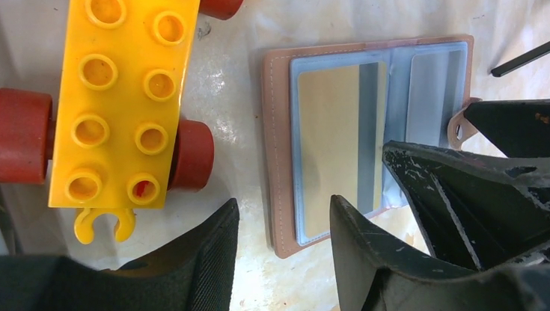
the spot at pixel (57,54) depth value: 106 millimeters
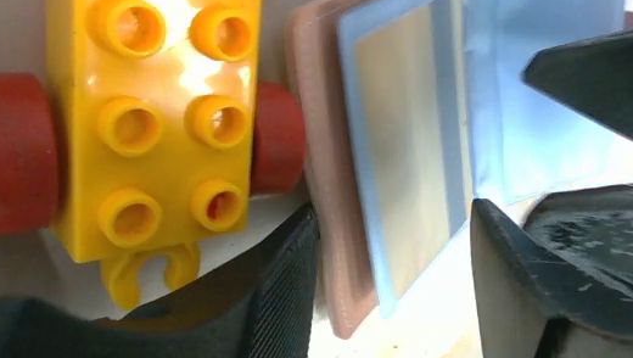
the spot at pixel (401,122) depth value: 149 millimeters
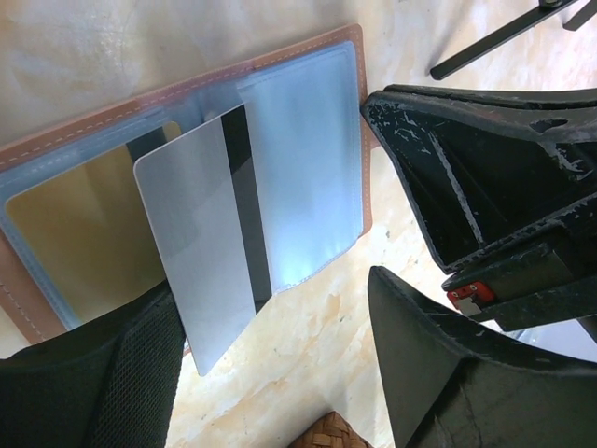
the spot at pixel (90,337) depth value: 82 millimeters
